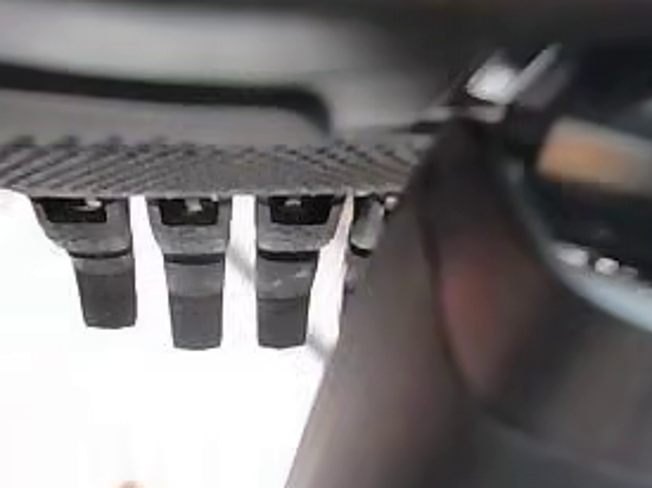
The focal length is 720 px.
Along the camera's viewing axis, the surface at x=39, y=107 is 2.6 in out.
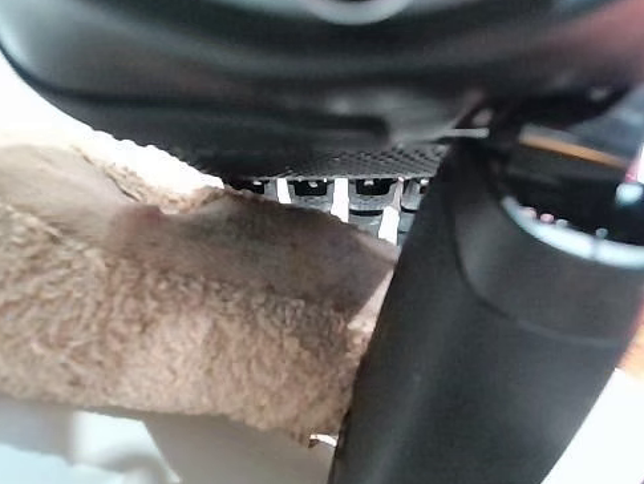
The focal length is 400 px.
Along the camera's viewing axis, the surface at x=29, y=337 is 3.9 in out.
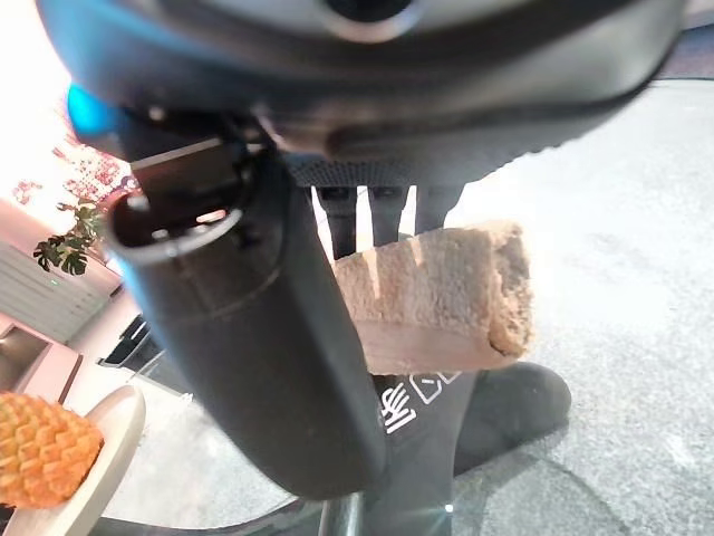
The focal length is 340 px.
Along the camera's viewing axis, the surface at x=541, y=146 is 2.5 in out.
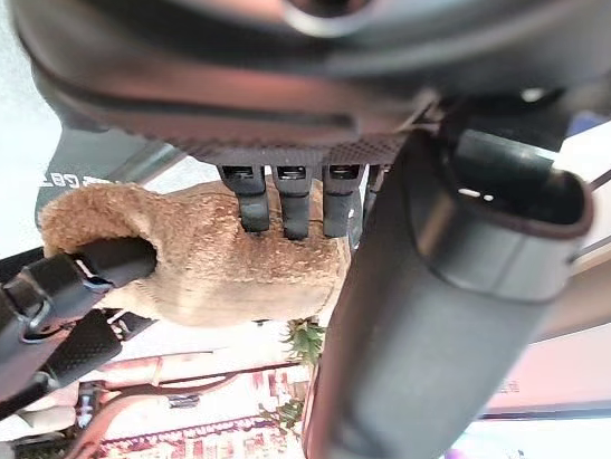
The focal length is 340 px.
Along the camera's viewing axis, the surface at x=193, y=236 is 6.6 in out.
